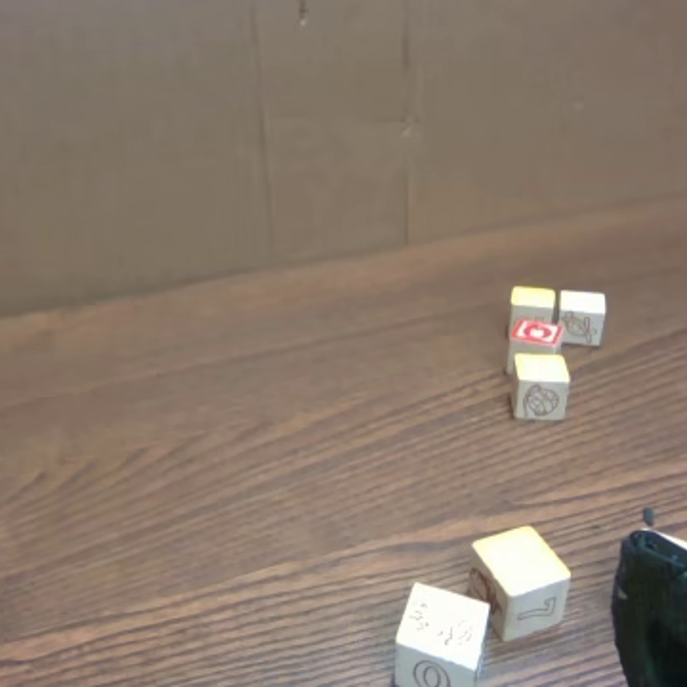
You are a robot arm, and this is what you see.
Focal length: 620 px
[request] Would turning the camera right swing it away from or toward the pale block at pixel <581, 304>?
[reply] toward
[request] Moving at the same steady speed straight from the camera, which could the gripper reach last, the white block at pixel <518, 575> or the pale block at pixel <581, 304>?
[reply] the pale block
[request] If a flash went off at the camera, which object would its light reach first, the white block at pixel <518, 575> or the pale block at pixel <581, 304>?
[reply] the white block
